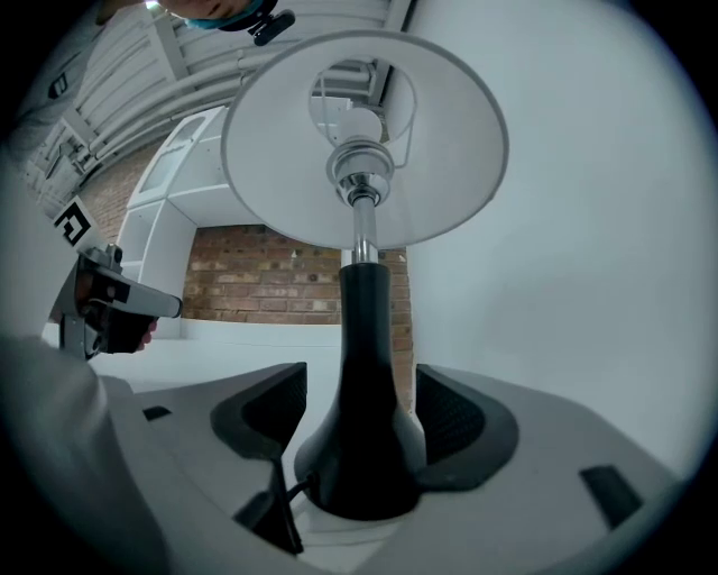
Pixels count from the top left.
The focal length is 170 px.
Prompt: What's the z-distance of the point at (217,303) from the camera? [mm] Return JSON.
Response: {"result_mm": 607}

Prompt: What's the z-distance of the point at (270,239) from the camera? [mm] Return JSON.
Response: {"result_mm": 698}

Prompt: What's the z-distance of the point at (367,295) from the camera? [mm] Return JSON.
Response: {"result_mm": 87}

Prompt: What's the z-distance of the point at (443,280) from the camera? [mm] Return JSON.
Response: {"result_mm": 517}

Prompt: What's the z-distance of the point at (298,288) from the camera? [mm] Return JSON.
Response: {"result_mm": 681}

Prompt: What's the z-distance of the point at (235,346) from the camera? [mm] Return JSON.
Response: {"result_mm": 533}

